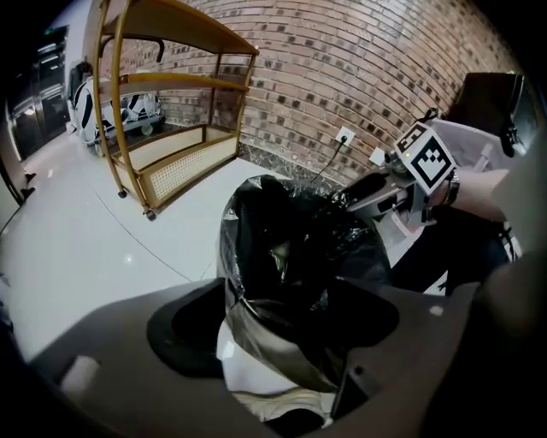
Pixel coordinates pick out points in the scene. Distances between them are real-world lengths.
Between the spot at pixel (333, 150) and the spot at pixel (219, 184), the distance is 26.8 in.
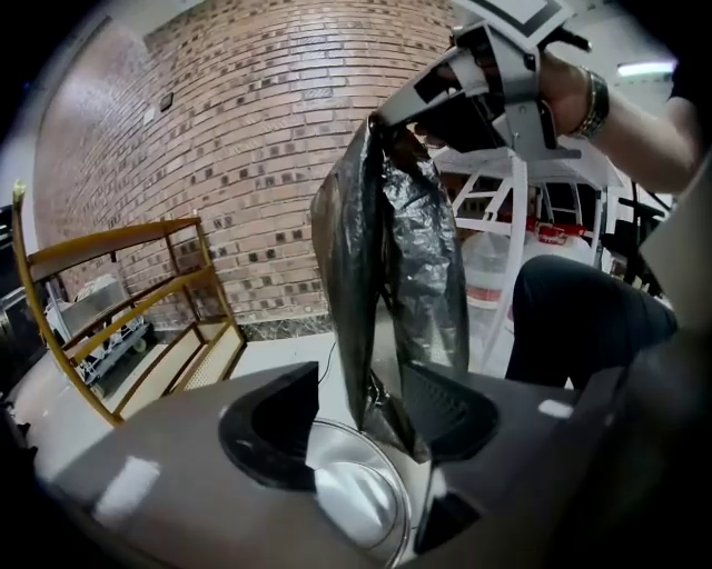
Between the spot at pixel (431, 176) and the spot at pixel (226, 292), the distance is 37.2 in.
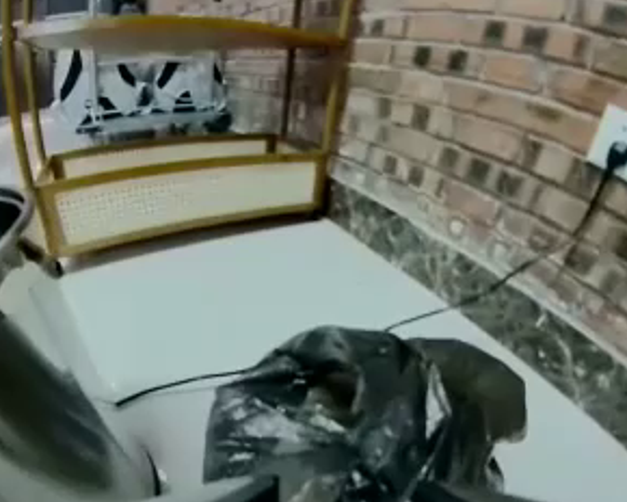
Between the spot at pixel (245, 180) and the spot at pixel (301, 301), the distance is 12.7 in.
